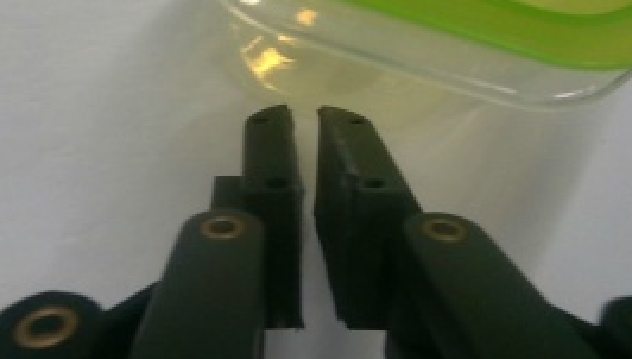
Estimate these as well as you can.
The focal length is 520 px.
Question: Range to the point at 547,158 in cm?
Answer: 13.5

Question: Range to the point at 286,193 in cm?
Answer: 8.0

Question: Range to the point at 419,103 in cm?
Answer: 13.2

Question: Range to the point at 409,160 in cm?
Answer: 12.6

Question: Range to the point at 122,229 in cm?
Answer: 10.6

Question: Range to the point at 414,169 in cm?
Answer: 12.5

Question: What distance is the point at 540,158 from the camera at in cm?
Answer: 13.4

